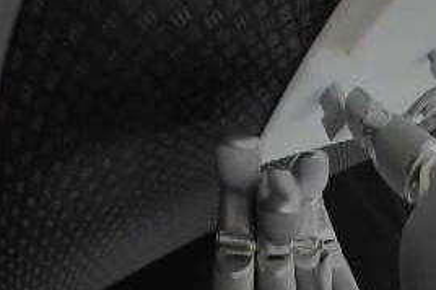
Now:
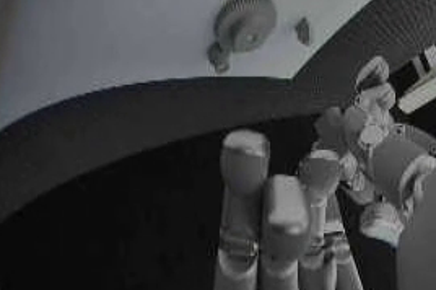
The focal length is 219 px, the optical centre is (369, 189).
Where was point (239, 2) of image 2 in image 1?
[434, 91]
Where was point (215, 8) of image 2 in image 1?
[420, 94]
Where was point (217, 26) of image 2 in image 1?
[414, 103]
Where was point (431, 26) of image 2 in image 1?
out of view
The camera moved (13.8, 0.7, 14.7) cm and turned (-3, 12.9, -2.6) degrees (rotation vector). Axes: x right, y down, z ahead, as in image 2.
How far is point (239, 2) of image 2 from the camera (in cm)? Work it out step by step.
In image 1: (434, 91)
Lens distortion: too large to triangulate
Depth ≈ 13.8 cm
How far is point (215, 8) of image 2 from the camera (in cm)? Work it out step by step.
In image 1: (420, 94)
Lens distortion: too large to triangulate
Depth ≈ 13.2 cm
